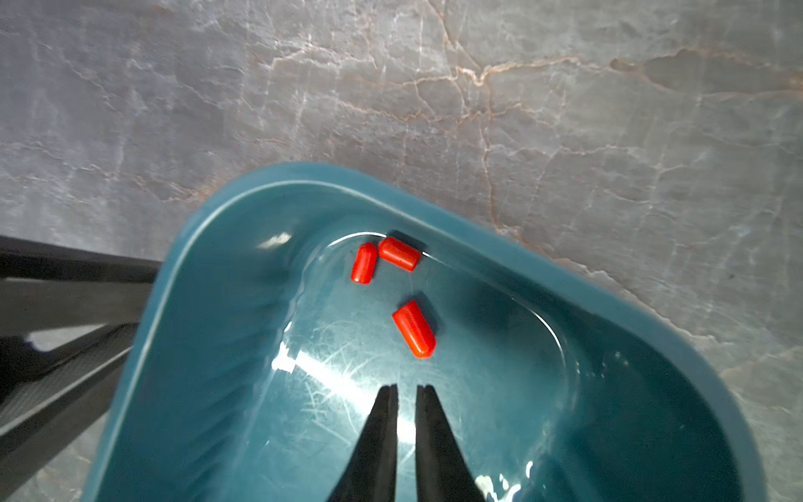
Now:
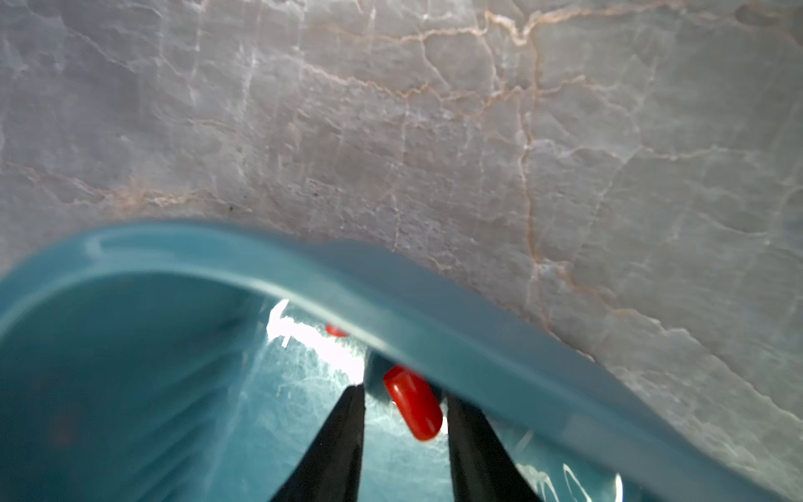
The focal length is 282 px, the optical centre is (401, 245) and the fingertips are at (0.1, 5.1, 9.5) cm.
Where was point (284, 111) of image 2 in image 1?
[323, 132]
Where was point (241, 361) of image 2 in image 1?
[287, 309]
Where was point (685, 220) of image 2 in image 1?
[595, 194]
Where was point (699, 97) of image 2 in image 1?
[595, 114]
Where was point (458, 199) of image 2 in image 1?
[442, 186]
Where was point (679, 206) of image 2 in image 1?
[590, 185]
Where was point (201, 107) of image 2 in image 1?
[267, 130]
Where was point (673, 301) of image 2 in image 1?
[594, 251]
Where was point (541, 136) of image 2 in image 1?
[496, 142]
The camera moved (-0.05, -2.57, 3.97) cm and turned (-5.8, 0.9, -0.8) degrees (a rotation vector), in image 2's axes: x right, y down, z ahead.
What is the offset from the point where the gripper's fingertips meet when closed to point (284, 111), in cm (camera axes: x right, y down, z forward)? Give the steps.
Match in image 1: (323, 132)
Lens distortion: small
With the camera's turn undone = (323, 132) rotated by (5.8, -0.9, 0.8) degrees = (316, 96)
Disparity in x = 316 - 284 = 32 px
Pixels from centre = 316 - 401 = -85 px
Depth = (focal length * move right - pixels from centre * move ahead) / disparity = (282 * (-0.05) - (-85) * 3.97) / 32 = (-14.1 - (-337.45)) / 32 = 323.35 / 32 = 10.1 cm
Right of the camera ~ -4.2 cm
Down from the camera ~ -4.5 cm
From the fingertips = (right, down, depth) - fingertips = (-4.2, -4.5, 10.1) - (0.1, 5.1, 9.5) = (-4.3, -9.6, 0.6) cm
Would closing now pinch that exact spot? no
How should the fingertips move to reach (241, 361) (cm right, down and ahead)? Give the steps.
Match in image 1: (287, 309)
Lens distortion: small
With the camera's turn undone = (287, 309) rotated by (5.8, -0.9, 0.8) degrees = (283, 278)
Disparity in y = 278 - 361 = -83 px
Pixels from centre = 278 - 245 = 33 px
Depth = (focal length * move down - pixels from centre * move ahead) / disparity = (282 * (-2.57) - 33 * 3.97) / (-83) = (-724.74 - 131.01) / (-83) = -855.75 / (-83) = 10.3 cm
Right of the camera ~ -5.9 cm
Down from the camera ~ 4.0 cm
From the fingertips = (right, down, depth) - fingertips = (-5.9, 4.0, 10.3) - (0.1, 5.1, 9.5) = (-6.0, -1.1, 0.8) cm
Would closing now pinch that exact spot? no
